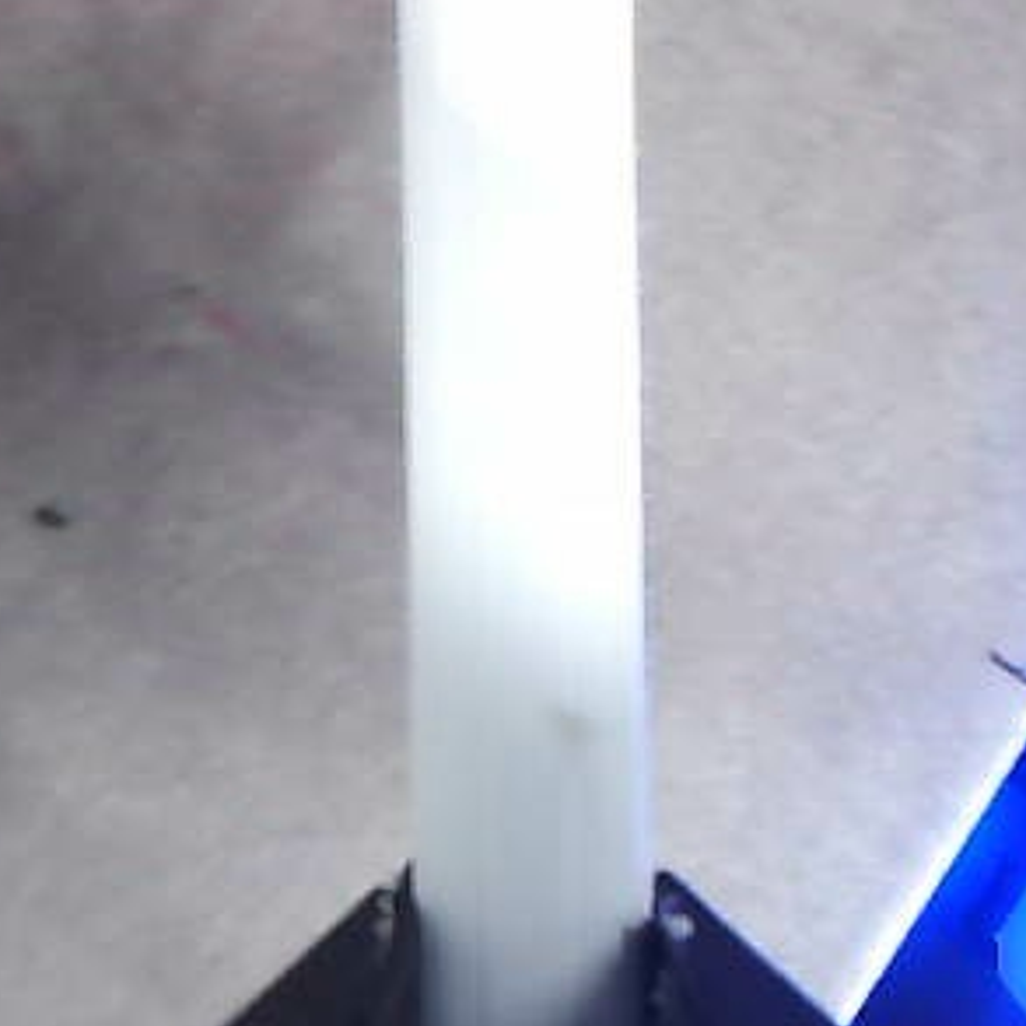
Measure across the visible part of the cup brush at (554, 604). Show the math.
Physical span ≈ 1.7 cm
Opposite edges: (407, 606), (642, 604)
Span in the image = √((642 − 407)² + (606 − 604)²) = 235 px
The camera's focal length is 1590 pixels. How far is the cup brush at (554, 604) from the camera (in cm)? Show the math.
Distance from the camera = focal length × physical span / span in the image = 1590 × 1.7 / 235 = 11.5 cm
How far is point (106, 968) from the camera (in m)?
0.258
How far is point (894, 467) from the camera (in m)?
0.257
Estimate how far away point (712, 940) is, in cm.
11.6
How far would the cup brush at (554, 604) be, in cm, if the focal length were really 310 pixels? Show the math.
Distance from the camera = focal length × physical span / span in the image = 310 × 1.7 / 235 = 2.2 cm
